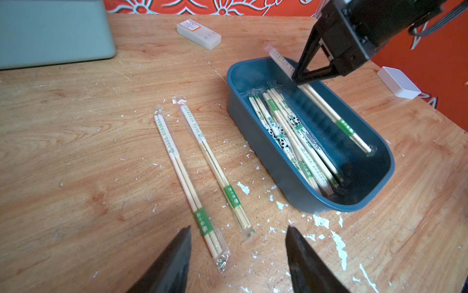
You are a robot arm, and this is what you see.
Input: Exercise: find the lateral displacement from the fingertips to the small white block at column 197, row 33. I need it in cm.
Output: 9.0 centimetres left, approximately.
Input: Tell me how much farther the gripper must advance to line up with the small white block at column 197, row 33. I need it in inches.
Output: Close to 15.2 inches.
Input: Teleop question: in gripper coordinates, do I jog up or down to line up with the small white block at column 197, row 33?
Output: It's up.
